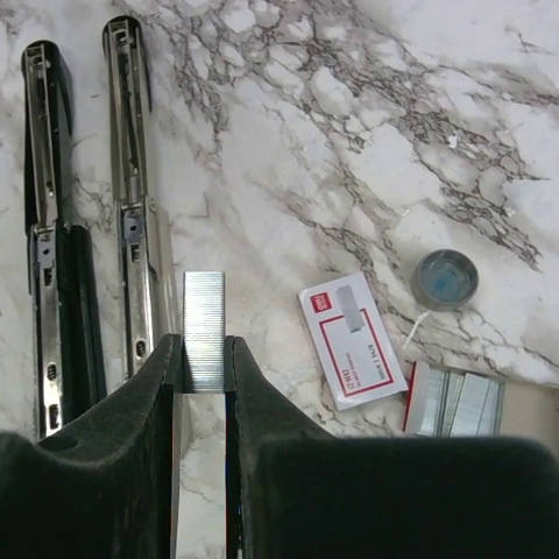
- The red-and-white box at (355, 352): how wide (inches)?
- About 1.5 in, judging by the image.
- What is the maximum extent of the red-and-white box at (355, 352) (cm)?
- I'd put the red-and-white box at (355, 352) at 6.7 cm.
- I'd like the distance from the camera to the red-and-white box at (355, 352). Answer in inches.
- Looks like 10.7 in.
